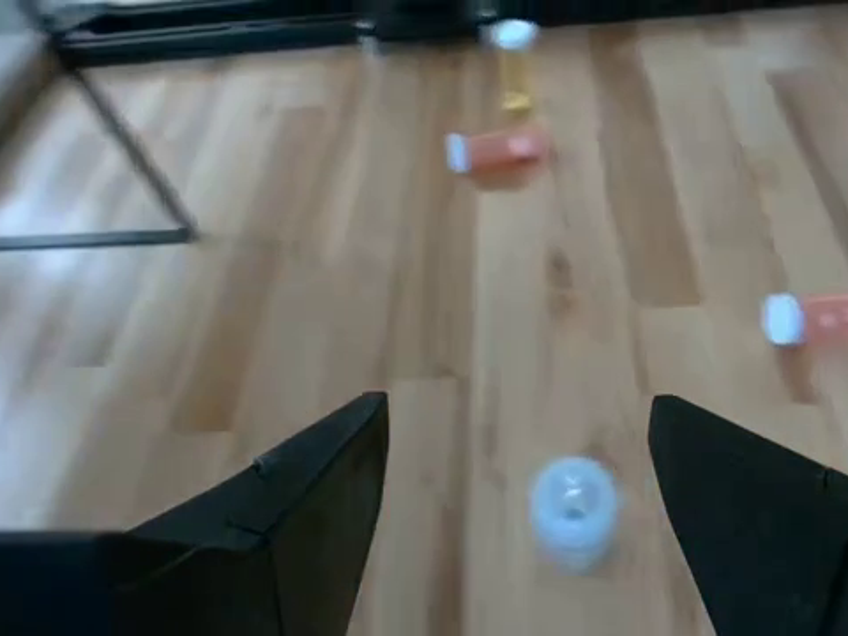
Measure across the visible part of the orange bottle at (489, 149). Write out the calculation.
Actual size ≈ 7.5 cm
Opposite edges: (448, 154), (548, 143)
Size in pixels = √((548 − 448)² + (154 − 143)²) = 101 px
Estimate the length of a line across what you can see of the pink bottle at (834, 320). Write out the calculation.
Actual size ≈ 2.4 cm
Opposite edges: (833, 295), (835, 337)
Size in pixels = √((835 − 833)² + (337 − 295)²) = 42 px
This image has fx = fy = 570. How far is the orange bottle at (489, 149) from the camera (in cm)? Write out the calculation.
Depth = focal length × actual size / size in pixels = 570 × 7.5 / 101 = 42.3 cm
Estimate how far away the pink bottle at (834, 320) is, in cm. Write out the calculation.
Depth = focal length × actual size / size in pixels = 570 × 2.4 / 42 = 32.6 cm
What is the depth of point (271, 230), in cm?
39.9
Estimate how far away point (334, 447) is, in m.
0.080
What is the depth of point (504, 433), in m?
0.297
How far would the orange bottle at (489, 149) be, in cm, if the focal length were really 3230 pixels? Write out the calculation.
Depth = focal length × actual size / size in pixels = 3230 × 7.5 / 101 = 239.9 cm
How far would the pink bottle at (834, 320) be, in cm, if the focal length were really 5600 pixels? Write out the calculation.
Depth = focal length × actual size / size in pixels = 5600 × 2.4 / 42 = 320.0 cm
